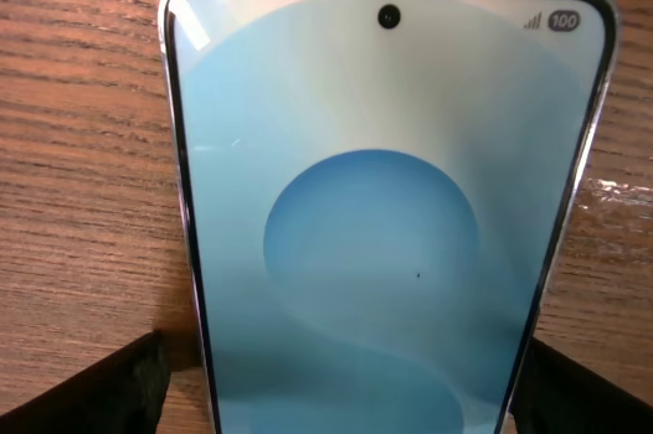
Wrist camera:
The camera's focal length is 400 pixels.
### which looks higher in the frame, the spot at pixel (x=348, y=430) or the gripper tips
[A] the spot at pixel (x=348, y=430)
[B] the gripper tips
B

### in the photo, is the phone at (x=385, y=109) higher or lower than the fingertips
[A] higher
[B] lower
A

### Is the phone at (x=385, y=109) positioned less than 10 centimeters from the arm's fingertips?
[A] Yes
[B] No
A

